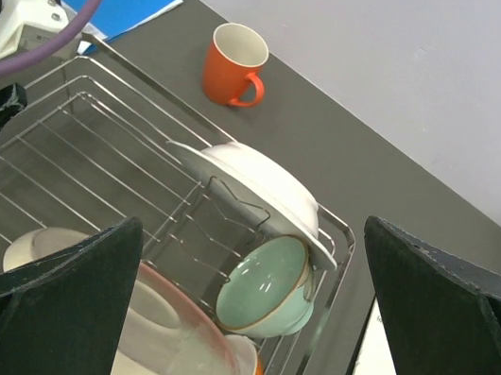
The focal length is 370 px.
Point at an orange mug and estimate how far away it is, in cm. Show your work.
Location: (238, 52)
Edges: (230, 105), (242, 25)
Span in the image = √((242 − 230)² + (105 − 25)²) = 81 px
Physical span ≈ 11.8 cm
Distance = focal length × physical span / span in the image = 370 × 11.8 / 81 = 53.9 cm
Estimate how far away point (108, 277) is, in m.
0.115
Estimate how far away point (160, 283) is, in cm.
36.1
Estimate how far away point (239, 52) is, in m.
0.555
